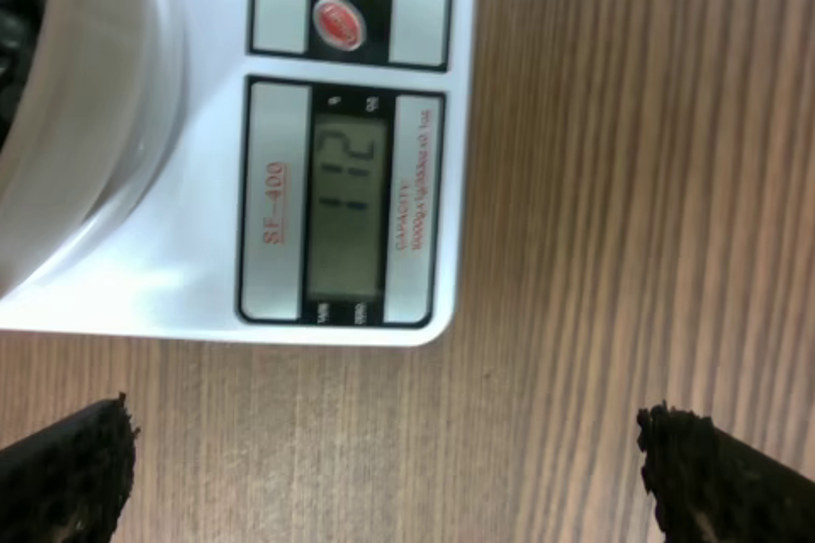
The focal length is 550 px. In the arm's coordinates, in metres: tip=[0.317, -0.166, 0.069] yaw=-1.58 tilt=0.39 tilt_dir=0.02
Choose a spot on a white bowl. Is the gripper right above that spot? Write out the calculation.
White bowl: at (92, 128)
Going straight down, the gripper lands at: (402, 340)
Offset right in the picture ≈ -0.049 m
Offset up in the picture ≈ 0.052 m
Picture right, in the arm's axes = (cos(yaw), sin(yaw)) = (cos(-1.58), sin(-1.58)) = (-0.009, -1.000)
Picture up, in the arm's axes = (-sin(yaw), cos(yaw)) = (1.000, -0.009)
Move = offset right · picture right + offset up · picture up = -0.049 · (-0.009, -1.000) + 0.052 · (1.000, -0.009) = (0.052, 0.049) m
Target = tip + move = (0.317, -0.166) + (0.052, 0.049) = (0.369, -0.117) m
Length of the move = √(0.052² + 0.049²) = 0.071 m
Lined up (within 0.02 m)? 0.071 ≥ 0.02, so no
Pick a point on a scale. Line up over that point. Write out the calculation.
Scale: at (286, 243)
Going straight down, the gripper lands at: (402, 340)
Offset right in the picture ≈ -0.033 m
Offset up in the picture ≈ 0.028 m
Picture right, in the arm's axes = (cos(yaw), sin(yaw)) = (cos(-1.58), sin(-1.58)) = (-0.009, -1.000)
Picture up, in the arm's axes = (-sin(yaw), cos(yaw)) = (1.000, -0.009)
Move = offset right · picture right + offset up · picture up = -0.033 · (-0.009, -1.000) + 0.028 · (1.000, -0.009) = (0.028, 0.033) m
Target = tip + move = (0.317, -0.166) + (0.028, 0.033) = (0.345, -0.133) m
Length of the move = √(0.028² + 0.033²) = 0.043 m
Lined up before the move (within 0.02 m)? 0.043 ≥ 0.02, so no
